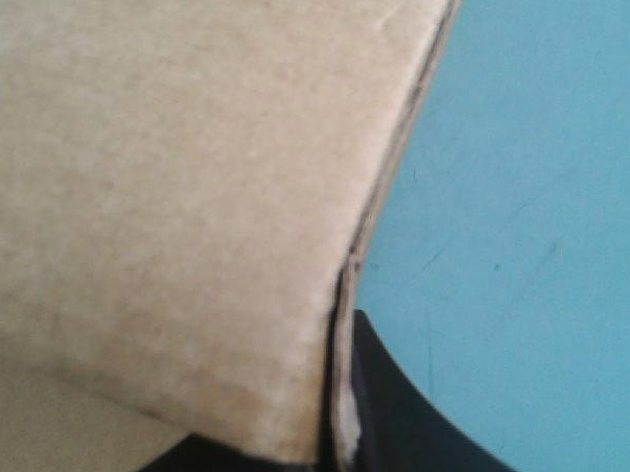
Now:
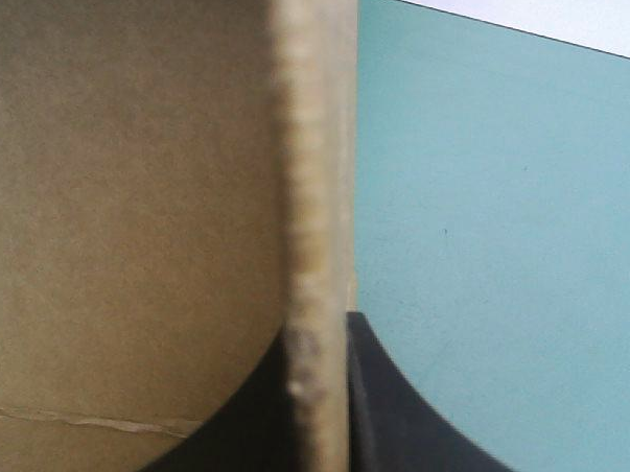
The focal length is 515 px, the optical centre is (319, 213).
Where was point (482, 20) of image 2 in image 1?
out of view
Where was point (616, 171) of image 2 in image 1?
out of view
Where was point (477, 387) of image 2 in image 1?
[593, 214]
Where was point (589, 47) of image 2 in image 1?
out of view
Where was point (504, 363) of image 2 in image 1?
[628, 197]
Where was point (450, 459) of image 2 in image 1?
on the gripper
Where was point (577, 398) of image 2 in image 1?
out of view
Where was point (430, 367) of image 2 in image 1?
[546, 181]
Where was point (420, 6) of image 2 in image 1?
out of view
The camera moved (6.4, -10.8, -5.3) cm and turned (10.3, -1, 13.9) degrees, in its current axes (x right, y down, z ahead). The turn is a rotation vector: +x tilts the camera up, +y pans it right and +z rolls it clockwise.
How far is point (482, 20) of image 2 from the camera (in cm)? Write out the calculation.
In image 1: out of view, so can't triangulate
Depth by eye ≈ 49.3 cm
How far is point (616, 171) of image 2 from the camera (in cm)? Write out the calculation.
In image 1: out of view, so can't triangulate
Depth by eye ≈ 43.0 cm
